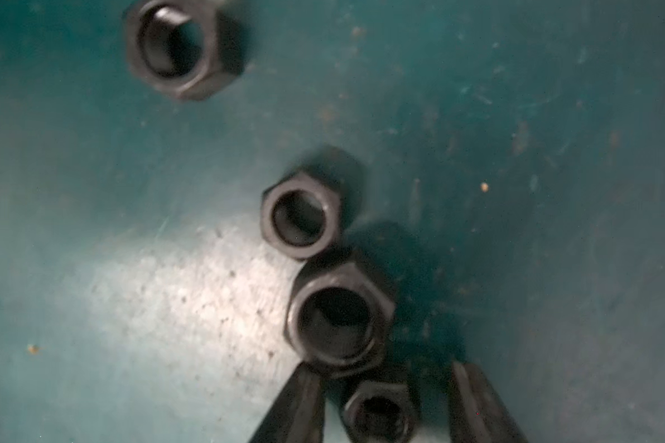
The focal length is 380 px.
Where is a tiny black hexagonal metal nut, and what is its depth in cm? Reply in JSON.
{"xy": [301, 201], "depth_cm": 9.3}
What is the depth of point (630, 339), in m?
0.09
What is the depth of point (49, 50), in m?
0.10
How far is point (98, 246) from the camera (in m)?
0.10
